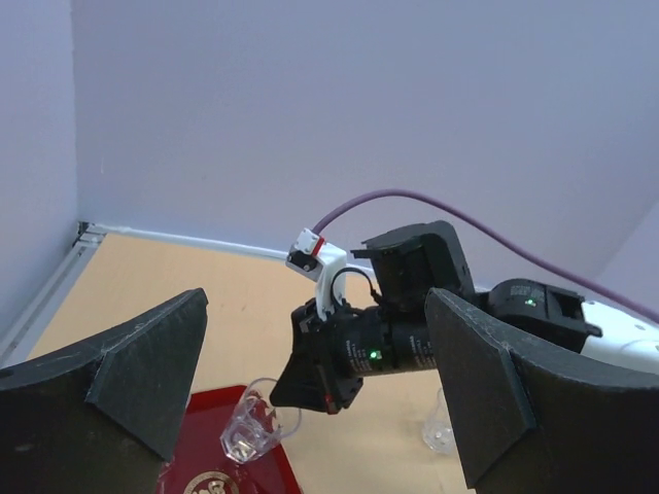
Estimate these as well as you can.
the spot at [81, 306] vs the spot at [465, 344], which is further away
(1) the spot at [465, 344] (2) the spot at [81, 306]
2
Which object lies further away from the lens, the spot at [8, 293] or the spot at [124, 288]?
(1) the spot at [8, 293] (2) the spot at [124, 288]
2
depth check: the spot at [44, 45] vs the spot at [551, 431], which is farther
(1) the spot at [551, 431] (2) the spot at [44, 45]
2
Determine whether the spot at [264, 314] is located at a distance greater than 200 centimeters from the camera.
(1) No (2) Yes
1
Distance between the spot at [81, 306] and the spot at [465, 344] please
(1) 119.3 centimeters (2) 29.6 centimeters (3) 59.5 centimeters
3
